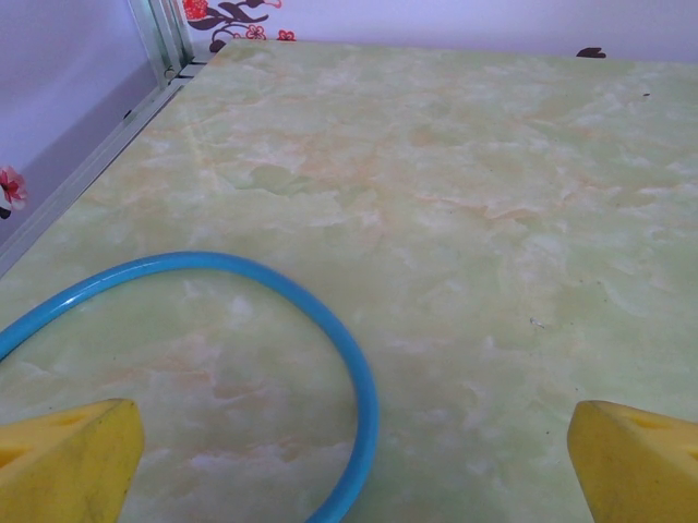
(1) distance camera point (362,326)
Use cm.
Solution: Estimated at 19.6 centimeters.
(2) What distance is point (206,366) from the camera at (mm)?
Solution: Roughly 185 millimeters from the viewpoint.
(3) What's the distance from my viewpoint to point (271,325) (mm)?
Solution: Around 198 millimeters.
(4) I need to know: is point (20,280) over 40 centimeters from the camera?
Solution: no
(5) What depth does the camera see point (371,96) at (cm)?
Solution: 33.9 centimeters.
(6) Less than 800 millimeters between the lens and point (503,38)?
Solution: yes
